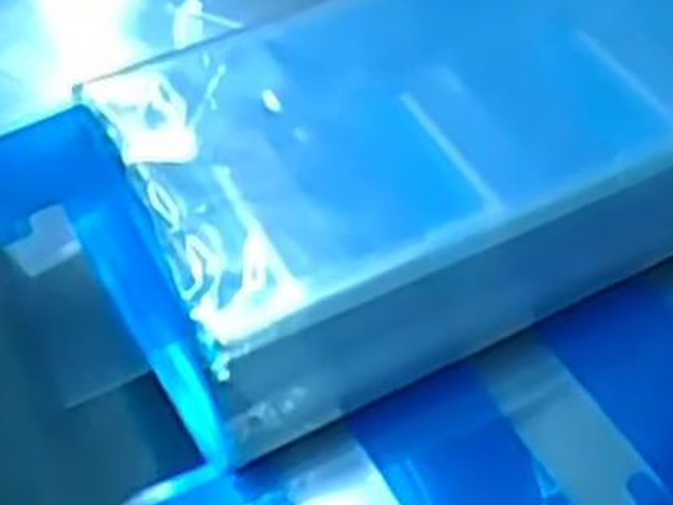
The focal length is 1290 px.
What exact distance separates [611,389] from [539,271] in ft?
0.204

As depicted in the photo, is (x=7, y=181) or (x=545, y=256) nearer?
(x=545, y=256)

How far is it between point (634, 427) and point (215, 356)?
150 mm

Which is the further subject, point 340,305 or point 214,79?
point 214,79

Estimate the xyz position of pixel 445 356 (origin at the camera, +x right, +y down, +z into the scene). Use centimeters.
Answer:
(3.0, 2.8, 34.8)

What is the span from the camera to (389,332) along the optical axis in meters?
0.334

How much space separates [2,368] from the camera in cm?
37.3

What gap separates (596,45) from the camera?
384 millimetres

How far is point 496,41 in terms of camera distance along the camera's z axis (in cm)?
39.3

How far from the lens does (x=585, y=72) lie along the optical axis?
15.00 inches

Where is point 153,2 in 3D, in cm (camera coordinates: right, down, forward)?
(-6.8, -9.4, 49.8)

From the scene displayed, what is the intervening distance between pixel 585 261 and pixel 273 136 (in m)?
0.095

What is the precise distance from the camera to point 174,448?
0.342 m

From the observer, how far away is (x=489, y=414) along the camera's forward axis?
14.65 inches

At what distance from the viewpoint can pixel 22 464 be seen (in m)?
0.349

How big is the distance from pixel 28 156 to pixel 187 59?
54 millimetres

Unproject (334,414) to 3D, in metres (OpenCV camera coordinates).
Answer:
(-0.001, 0.042, 0.338)

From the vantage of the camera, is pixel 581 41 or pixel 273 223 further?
pixel 581 41

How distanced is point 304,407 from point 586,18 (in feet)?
0.504

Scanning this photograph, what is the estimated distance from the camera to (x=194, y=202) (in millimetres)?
357

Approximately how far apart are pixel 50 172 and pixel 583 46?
160 millimetres
